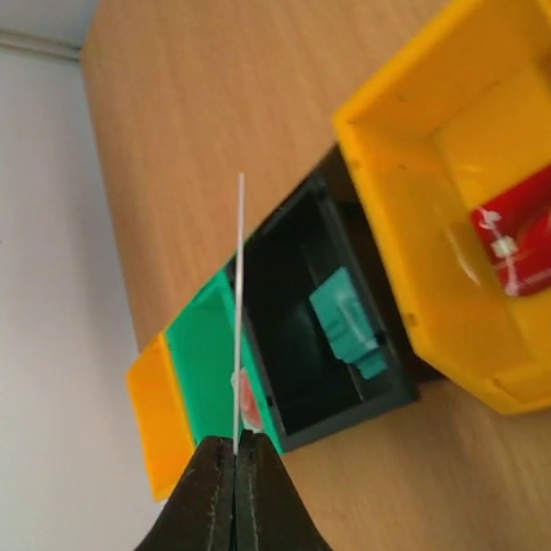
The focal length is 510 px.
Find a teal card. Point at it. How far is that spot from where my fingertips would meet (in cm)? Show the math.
Where the fingertips would meet: pixel (235, 462), depth: about 9.5 cm
Teal card: pixel (346, 319), depth: about 36.3 cm
Forward = object depth - fingertip depth = 36.3 - 9.5 = 26.8 cm
Right of the fingertips: about 8.2 cm
Down from the fingertips: about -0.8 cm
Total distance = sqrt(forward^2 + right^2 + down^2) = sqrt(26.8^2 + 8.2^2 + (-0.8)^2) = 28.0 cm
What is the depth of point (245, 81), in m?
0.48
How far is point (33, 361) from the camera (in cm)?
68.3
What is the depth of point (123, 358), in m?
0.75
